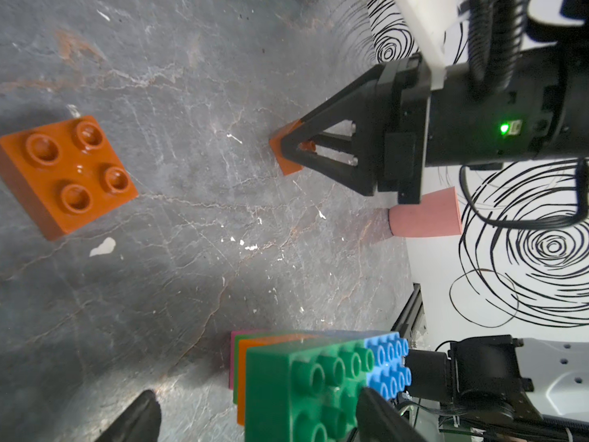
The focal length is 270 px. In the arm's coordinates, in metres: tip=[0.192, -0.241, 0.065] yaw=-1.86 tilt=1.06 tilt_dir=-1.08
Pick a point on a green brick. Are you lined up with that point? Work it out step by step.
Green brick: pixel (303, 389)
Spot straight below the gripper: (256, 397)
Offset right in the image: about 0.002 m
Offset up in the image: about 0.005 m
Image right, in the arm's axes = (cos(yaw), sin(yaw)) = (cos(-1.86), sin(-1.86)) = (-0.285, -0.958)
Image up, in the arm's axes = (-sin(yaw), cos(yaw)) = (0.958, -0.285)
Move = offset right * image right + offset up * image up = 0.002 * (-0.285, -0.958) + 0.005 * (0.958, -0.285) = (0.004, -0.003) m
Goal = tip + move = (0.192, -0.241) + (0.004, -0.003) = (0.196, -0.244) m
Length of the move = sqrt(0.004^2 + (-0.003)^2) = 0.005 m
Lined up (within 0.02 m)? 0.005 < 0.02, so yes
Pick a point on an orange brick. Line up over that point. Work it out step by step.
Orange brick: pixel (56, 163)
Spot straight below the gripper: (256, 397)
Offset right in the image: about -0.058 m
Offset up in the image: about 0.071 m
Image right, in the arm's axes = (cos(yaw), sin(yaw)) = (cos(-1.86), sin(-1.86)) = (-0.285, -0.958)
Image up, in the arm's axes = (-sin(yaw), cos(yaw)) = (0.958, -0.285)
Move = offset right * image right + offset up * image up = -0.058 * (-0.285, -0.958) + 0.071 * (0.958, -0.285) = (0.085, 0.035) m
Goal = tip + move = (0.192, -0.241) + (0.085, 0.035) = (0.277, -0.206) m
Length of the move = sqrt(0.085^2 + 0.035^2) = 0.092 m
Lined up before moving (within 0.02 m)? 0.092 >= 0.02, so no
